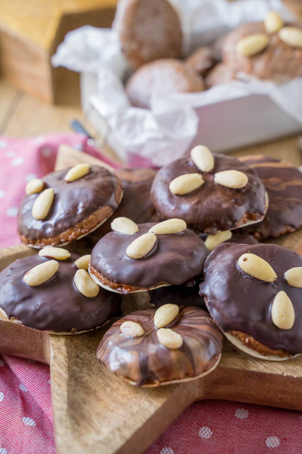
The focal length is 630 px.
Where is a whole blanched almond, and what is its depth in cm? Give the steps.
Location: (257, 267)
Endpoints: (239, 257), (275, 279)
Size in pixels = sqrt((275 - 239)**2 + (279 - 257)**2) = 42 px
Physical size ~ 2.3 cm
Distance = focal length * physical size / size in pixels = 630 * 2.3 / 42 = 34.5 cm
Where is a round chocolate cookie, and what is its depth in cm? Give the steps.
Location: (161, 346)
Endpoints: (96, 353), (221, 339)
Size in pixels = sqrt((221 - 96)**2 + (353 - 339)**2) = 126 px
Physical size ~ 6.6 cm
Distance = focal length * physical size / size in pixels = 630 * 6.6 / 126 = 33.0 cm
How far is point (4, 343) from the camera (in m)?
0.395
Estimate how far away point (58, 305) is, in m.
0.361
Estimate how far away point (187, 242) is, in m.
0.360
